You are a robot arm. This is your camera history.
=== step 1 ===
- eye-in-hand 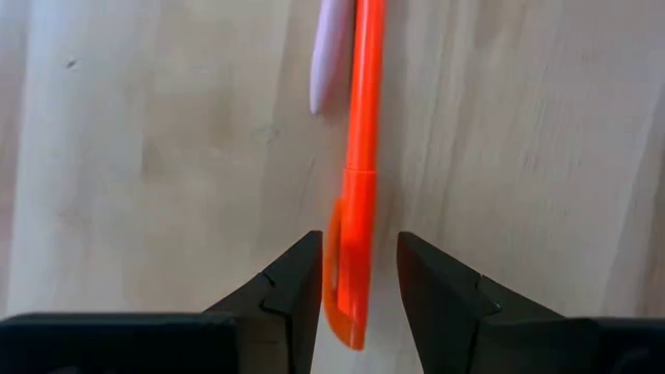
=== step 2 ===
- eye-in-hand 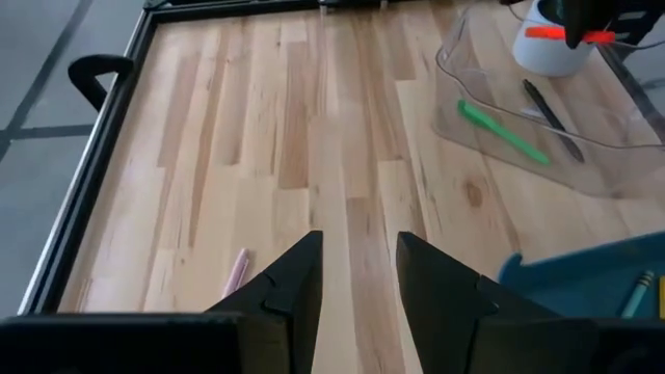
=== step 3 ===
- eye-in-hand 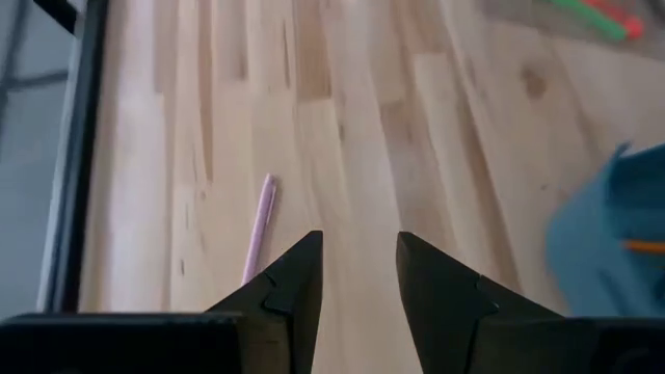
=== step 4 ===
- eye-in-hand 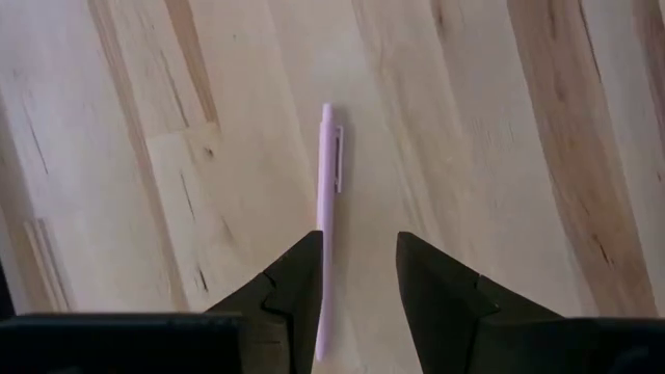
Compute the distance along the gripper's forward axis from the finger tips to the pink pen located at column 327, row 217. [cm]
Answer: 7.4
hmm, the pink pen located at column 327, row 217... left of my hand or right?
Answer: left
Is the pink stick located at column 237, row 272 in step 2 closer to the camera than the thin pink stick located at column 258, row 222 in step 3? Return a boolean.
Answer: False
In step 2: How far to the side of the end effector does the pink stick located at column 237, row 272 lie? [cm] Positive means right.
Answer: -11.6
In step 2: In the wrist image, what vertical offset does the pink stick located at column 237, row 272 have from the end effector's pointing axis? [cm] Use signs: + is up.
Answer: -15.3
